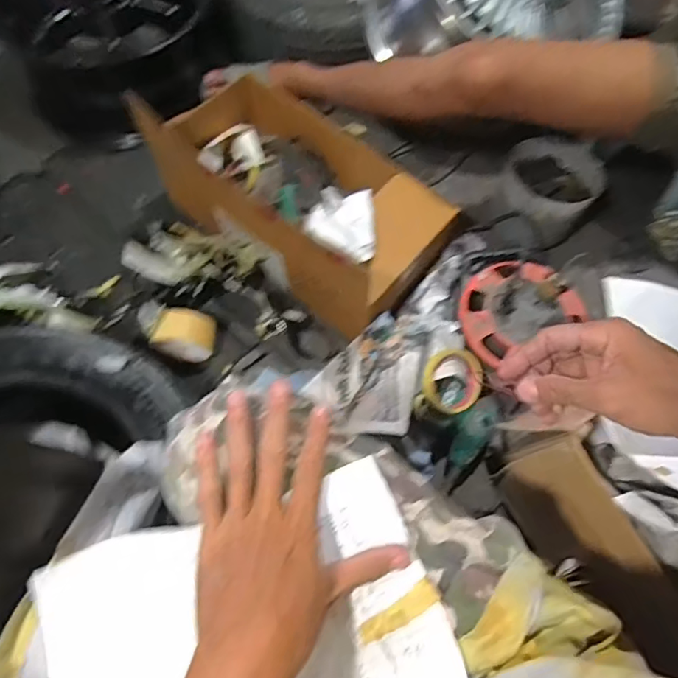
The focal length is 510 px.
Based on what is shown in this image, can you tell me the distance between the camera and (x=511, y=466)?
0.685m

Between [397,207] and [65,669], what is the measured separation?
69.9 centimetres

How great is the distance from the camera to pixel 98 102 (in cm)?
98.0

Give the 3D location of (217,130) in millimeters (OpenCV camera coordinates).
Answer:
(-217, -370, 908)

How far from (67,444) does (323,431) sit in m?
0.507

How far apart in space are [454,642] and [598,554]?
1.141 ft

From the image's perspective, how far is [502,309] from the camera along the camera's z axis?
79.8 centimetres

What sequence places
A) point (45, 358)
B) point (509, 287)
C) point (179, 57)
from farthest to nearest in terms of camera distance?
point (179, 57) → point (509, 287) → point (45, 358)

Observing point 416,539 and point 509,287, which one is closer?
point 416,539

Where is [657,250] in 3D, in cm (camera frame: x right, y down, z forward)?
(59.4, -16.6, 95.2)

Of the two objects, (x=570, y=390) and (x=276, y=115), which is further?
(x=276, y=115)

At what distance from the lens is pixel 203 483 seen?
0.348 m

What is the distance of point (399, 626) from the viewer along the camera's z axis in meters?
0.358

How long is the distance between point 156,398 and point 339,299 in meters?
0.288

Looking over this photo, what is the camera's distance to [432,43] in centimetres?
93.1

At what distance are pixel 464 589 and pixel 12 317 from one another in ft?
2.274

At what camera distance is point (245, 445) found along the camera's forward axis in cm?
35.4

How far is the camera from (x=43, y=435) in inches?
27.84

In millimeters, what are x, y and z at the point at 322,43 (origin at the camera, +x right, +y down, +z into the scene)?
(-33, -593, 1026)

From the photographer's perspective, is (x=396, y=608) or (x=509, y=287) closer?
(x=396, y=608)

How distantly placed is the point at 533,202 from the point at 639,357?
1.747 ft

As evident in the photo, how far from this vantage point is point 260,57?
103.8 cm

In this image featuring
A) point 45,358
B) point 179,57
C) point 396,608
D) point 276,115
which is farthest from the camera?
point 179,57
